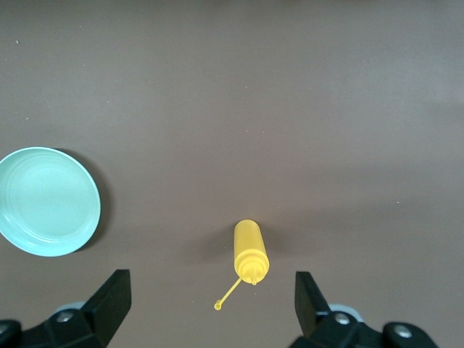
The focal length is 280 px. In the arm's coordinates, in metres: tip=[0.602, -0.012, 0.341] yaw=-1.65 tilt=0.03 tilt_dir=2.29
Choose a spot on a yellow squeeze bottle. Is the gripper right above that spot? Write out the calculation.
Yellow squeeze bottle: pixel (251, 261)
Where the gripper would land: (229, 182)
Offset right in the picture ≈ 0.032 m
Offset up in the picture ≈ -0.085 m
Picture right, in the arm's axes = (cos(yaw), sin(yaw)) = (cos(-1.65), sin(-1.65)) = (-0.079, -0.997)
Picture up, in the arm's axes = (-sin(yaw), cos(yaw)) = (0.997, -0.079)
Move = offset right × picture right + offset up × picture up = 0.032 × (-0.079, -0.997) + (-0.085) × (0.997, -0.079) = (-0.087, -0.025) m
Target = tip + move = (0.602, -0.012) + (-0.087, -0.025) = (0.515, -0.037) m
Length of the move = √((-0.087)² + (-0.025)²) = 0.091 m
Lined up (within 0.02 m)? 0.091 ≥ 0.02, so no
